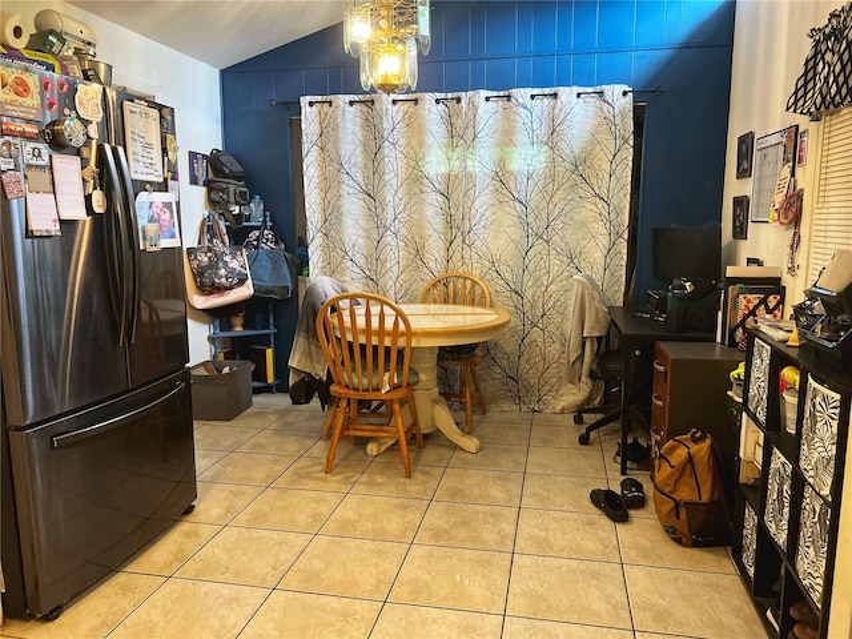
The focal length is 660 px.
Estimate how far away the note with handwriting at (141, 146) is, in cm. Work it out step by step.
Edge pixels: (140, 103), (146, 182)
Actual size ≈ 29.3 cm
Apparent size = √((146 - 140)² + (182 - 103)²) = 79 px
Distance from the camera = focal length × actual size / apparent size = 660 × 29.3 / 79 = 244.8 cm
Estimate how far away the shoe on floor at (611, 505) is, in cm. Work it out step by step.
Edge pixels: (592, 489), (628, 520)
Actual size ≈ 20.5 cm
Apparent size = √((628 - 592)² + (520 - 489)²) = 48 px
Distance from the camera = focal length × actual size / apparent size = 660 × 20.5 / 48 = 281.9 cm
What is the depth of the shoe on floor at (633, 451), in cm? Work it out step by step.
Edge pixels: (614, 453), (650, 452)
Actual size ≈ 18.5 cm
Apparent size = √((650 - 614)² + (453 - 452)²) = 36 px
Distance from the camera = focal length × actual size / apparent size = 660 × 18.5 / 36 = 339.2 cm
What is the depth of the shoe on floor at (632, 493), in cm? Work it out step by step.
Edge pixels: (631, 477), (631, 509)
Actual size ≈ 14.4 cm
Apparent size = 509 - 477 = 32 px
Distance from the camera = focal length × actual size / apparent size = 660 × 14.4 / 32 = 297.0 cm
